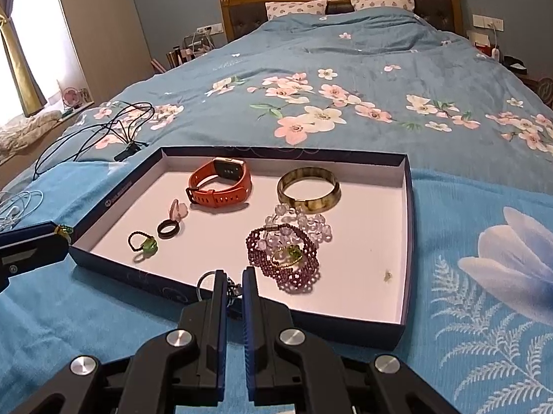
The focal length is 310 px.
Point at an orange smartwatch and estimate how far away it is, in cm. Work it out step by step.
Location: (225, 167)
Edge pixels: (188, 182), (251, 182)
Span in pixels = 251 - 188 = 63 px
Physical span: about 7.0 cm
Depth = focal length * physical span / span in pixels = 310 * 7.0 / 63 = 34.4 cm
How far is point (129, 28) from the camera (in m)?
2.456
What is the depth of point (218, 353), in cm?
7.5
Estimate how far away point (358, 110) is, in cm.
60.0
